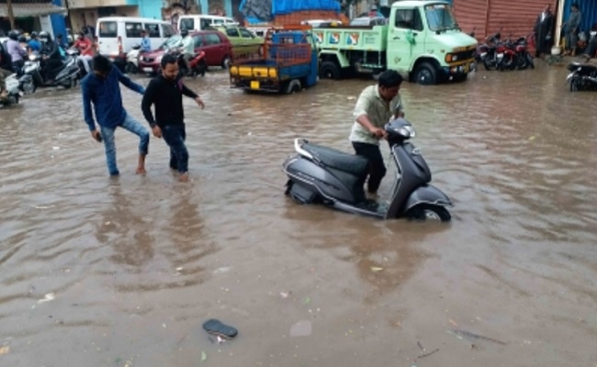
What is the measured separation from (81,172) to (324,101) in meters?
6.14

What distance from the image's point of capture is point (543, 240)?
13.8ft

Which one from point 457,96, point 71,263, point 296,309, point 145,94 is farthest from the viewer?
point 457,96

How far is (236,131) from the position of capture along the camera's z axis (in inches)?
344

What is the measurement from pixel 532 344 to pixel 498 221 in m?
1.88

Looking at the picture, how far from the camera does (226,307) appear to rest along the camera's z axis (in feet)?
11.0

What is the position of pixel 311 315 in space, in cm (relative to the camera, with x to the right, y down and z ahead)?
(8, 83, 325)

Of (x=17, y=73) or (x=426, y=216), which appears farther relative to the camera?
(x=17, y=73)

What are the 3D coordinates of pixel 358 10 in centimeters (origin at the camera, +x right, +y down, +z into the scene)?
(498, -1432, 4281)

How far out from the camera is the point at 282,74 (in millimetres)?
12023

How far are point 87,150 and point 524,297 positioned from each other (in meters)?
6.48

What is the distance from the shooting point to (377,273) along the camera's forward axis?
3762 millimetres

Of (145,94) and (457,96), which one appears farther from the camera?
(457,96)

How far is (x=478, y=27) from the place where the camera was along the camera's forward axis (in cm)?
1939

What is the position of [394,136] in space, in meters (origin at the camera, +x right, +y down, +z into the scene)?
(0.82, -0.40, 4.40)

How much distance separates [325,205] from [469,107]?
19.9 feet

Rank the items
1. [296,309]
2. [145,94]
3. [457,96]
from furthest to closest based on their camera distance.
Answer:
[457,96]
[145,94]
[296,309]

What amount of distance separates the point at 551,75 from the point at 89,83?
12423 millimetres

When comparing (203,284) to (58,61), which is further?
(58,61)

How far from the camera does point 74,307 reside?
3400 millimetres

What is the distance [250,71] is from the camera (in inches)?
482

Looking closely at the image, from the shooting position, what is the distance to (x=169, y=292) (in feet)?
11.7

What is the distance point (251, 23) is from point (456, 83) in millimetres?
18466
